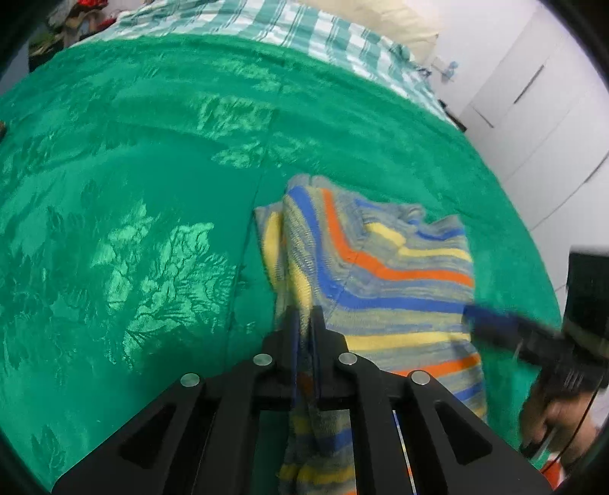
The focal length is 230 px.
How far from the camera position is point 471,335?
0.596 ft

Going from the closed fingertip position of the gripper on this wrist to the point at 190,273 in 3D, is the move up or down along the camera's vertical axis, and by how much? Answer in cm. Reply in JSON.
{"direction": "up", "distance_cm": 2.2}

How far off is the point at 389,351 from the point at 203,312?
0.125 metres

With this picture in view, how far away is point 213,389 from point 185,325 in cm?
5.7

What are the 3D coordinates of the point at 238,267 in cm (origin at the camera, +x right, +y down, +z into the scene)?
(-3.8, 1.0, 14.2)

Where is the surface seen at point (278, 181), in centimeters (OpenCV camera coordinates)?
(-1.8, -5.8, 18.9)

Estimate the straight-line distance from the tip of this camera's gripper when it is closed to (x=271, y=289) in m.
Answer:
0.025

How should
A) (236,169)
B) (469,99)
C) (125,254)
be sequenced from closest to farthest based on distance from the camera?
1. (125,254)
2. (236,169)
3. (469,99)

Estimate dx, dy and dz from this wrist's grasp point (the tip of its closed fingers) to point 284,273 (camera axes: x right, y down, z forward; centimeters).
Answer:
(-1.0, -2.2, 1.6)

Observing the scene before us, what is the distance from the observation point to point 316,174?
0.211 meters

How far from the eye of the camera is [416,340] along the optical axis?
0.158 metres

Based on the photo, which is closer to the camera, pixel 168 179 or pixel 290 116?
pixel 168 179

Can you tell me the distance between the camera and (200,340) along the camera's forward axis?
0.372ft

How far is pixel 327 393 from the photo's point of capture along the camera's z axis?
0.221ft

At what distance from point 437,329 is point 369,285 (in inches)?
3.15

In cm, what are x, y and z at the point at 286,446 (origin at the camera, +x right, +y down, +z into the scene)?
(-0.8, 10.9, 9.9)

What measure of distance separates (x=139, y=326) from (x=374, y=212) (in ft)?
0.652

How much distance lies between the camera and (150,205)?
13.7 centimetres

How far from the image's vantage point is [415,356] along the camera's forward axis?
151 mm

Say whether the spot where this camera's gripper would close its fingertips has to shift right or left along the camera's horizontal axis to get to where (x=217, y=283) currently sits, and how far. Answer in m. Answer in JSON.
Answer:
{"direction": "left", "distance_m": 0.049}

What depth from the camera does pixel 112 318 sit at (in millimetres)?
97

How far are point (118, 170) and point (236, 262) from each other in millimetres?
127

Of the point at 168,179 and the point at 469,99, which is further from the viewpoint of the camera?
the point at 469,99

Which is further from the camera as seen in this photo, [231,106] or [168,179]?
[231,106]

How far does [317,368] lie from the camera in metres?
0.080

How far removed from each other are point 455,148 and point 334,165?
54.9cm

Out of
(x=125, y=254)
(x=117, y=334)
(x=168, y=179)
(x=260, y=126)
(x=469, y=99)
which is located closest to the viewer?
(x=117, y=334)
